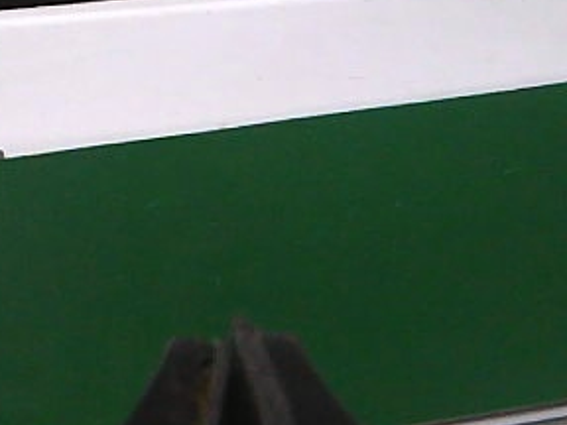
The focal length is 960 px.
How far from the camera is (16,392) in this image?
330 millimetres

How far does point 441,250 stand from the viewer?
1.235 ft

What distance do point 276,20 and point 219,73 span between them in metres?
0.056

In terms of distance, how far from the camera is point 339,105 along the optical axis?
1.721 feet

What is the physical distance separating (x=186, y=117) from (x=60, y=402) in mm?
219

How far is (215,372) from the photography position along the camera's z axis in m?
0.103

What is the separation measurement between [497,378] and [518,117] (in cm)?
13.1

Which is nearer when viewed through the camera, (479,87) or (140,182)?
(140,182)

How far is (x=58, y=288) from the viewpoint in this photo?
0.358 meters

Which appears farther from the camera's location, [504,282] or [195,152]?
[195,152]

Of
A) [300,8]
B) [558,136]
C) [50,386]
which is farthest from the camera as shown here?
[300,8]

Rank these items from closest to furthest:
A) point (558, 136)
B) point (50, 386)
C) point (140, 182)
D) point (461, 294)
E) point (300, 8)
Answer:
point (50, 386), point (461, 294), point (140, 182), point (558, 136), point (300, 8)

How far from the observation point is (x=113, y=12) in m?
0.565

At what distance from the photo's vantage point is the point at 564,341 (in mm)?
353

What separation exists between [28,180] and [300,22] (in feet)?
0.762

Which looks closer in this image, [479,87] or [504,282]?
[504,282]

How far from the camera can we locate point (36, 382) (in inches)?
13.09

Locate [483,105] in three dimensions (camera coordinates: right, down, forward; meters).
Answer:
(0.087, -0.047, 0.427)

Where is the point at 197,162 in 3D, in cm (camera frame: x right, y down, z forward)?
(-3.6, -2.1, 40.0)

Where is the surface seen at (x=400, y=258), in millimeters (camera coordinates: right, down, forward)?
(45, 18, 374)

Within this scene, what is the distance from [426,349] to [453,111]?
0.122 metres

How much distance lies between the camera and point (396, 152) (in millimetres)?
408

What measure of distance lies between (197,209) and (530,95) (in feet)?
0.522
